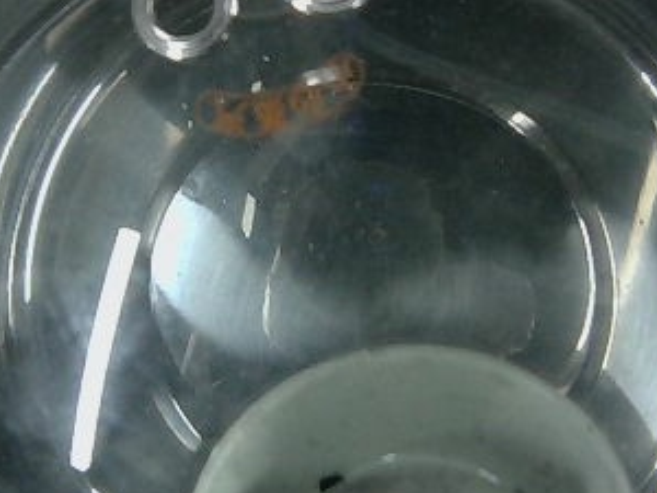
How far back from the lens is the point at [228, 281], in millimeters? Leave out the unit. 283
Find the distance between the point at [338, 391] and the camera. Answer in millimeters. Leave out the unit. 155
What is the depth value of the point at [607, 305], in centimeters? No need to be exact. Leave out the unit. 28
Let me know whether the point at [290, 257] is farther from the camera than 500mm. no
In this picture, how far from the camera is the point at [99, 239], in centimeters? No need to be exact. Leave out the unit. 27
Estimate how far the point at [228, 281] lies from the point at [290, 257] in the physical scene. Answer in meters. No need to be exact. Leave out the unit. 0.02
